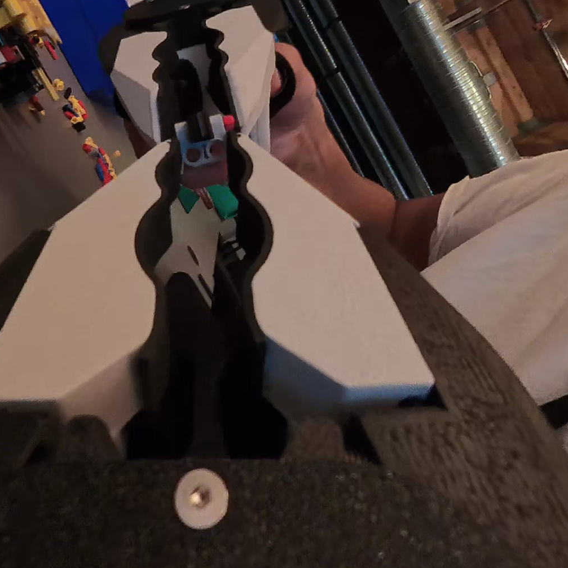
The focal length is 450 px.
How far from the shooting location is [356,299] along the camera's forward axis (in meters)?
0.084

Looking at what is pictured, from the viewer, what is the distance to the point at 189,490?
5.7 centimetres

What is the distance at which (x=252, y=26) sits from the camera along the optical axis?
0.597 ft

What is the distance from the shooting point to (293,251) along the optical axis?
0.300 feet

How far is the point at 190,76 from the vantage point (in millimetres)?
219

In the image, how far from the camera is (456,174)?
518.6 cm

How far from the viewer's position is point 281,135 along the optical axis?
0.328 metres

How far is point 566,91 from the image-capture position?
12.167 feet

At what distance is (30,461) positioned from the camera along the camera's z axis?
0.194 ft
